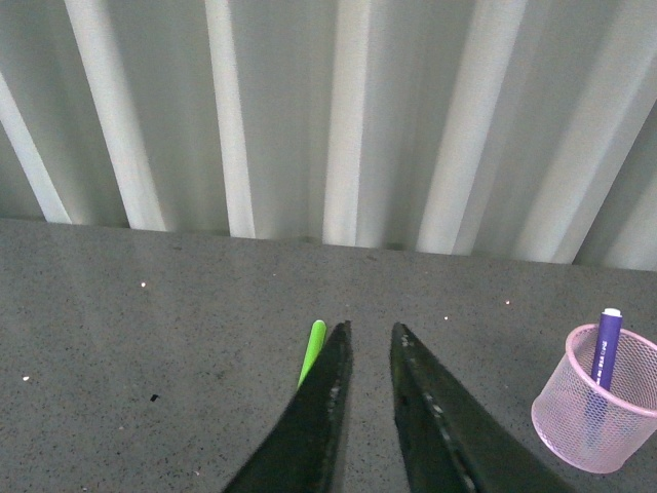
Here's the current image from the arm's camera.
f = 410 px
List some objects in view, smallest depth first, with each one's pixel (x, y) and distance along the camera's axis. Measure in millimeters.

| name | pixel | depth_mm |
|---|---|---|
| pink mesh cup | [593, 428] | 330 |
| purple marker | [611, 318] | 350 |
| white curtain | [527, 129] | 544 |

